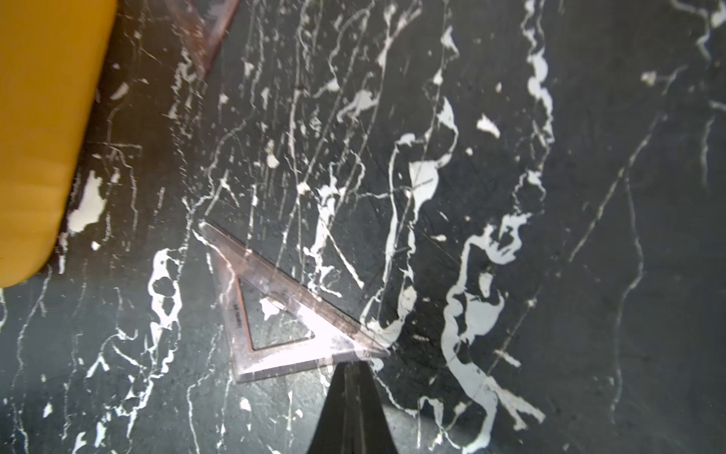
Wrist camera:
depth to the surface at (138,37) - 16.9 cm
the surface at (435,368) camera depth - 11.7 cm
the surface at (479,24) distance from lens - 12.1 cm
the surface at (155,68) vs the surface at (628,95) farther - The surface at (155,68)
